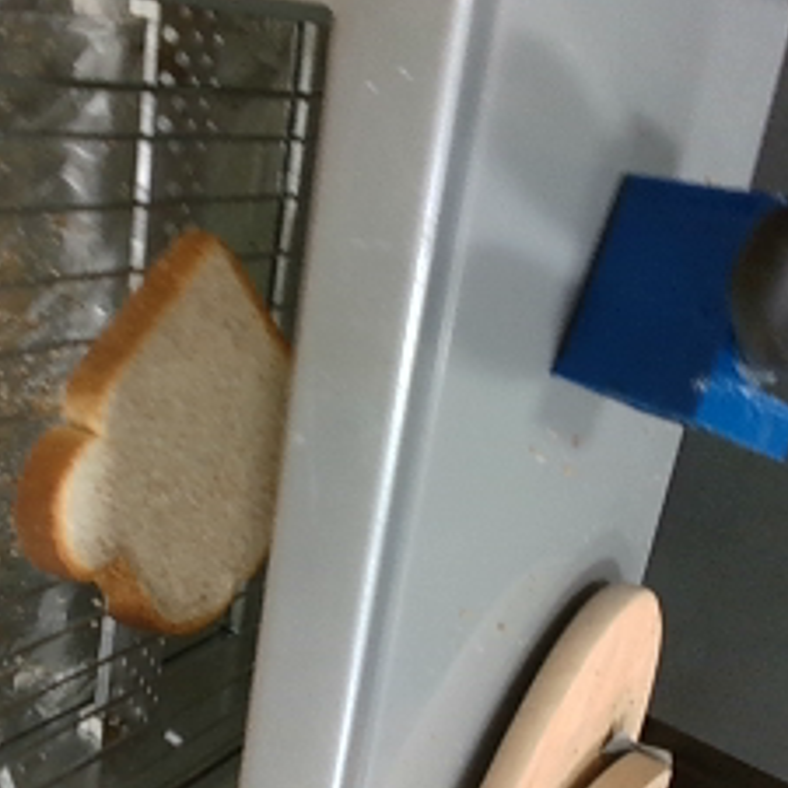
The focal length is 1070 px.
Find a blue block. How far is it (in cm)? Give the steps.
Position in the image: (649, 334)
Edges: (667, 419), (748, 195)
Apparent span = √((748 - 667)² + (419 - 195)²) = 238 px
True span ≈ 5.0 cm
Depth = focal length · true span / apparent span = 1070 · 5.0 / 238 = 22.5 cm
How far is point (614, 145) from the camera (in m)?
0.245
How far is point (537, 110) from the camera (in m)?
0.212
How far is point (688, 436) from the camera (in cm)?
51.3
